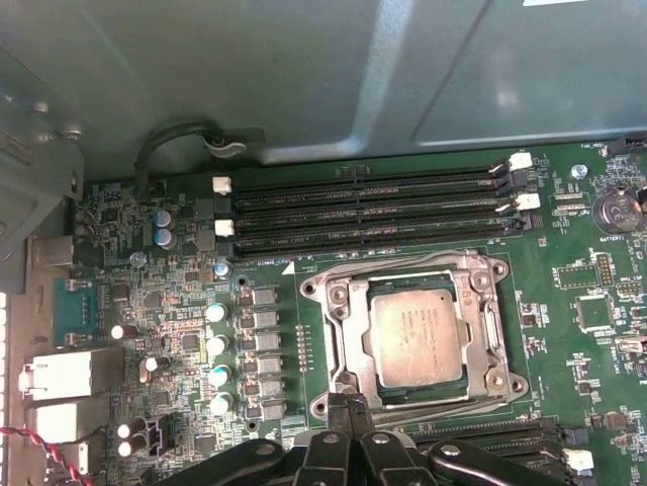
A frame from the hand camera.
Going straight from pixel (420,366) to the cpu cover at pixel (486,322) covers 3.9 cm.
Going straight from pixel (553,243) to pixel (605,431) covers 9.2 cm.
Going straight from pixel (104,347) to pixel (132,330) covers 1.4 cm.
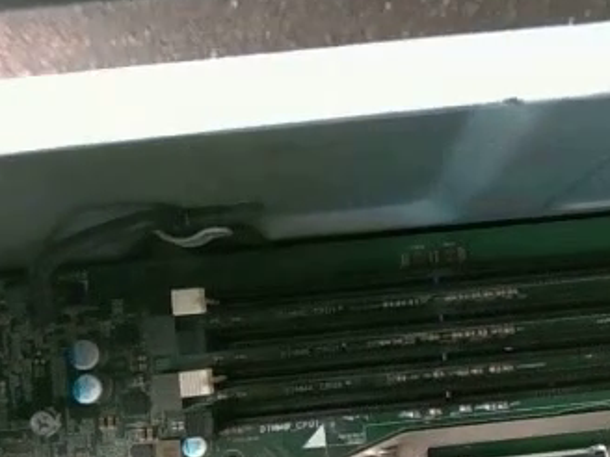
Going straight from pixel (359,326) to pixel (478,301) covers 3.3 cm.
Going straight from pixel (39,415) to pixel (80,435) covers 1.2 cm.
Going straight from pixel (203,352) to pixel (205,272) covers 2.8 cm.
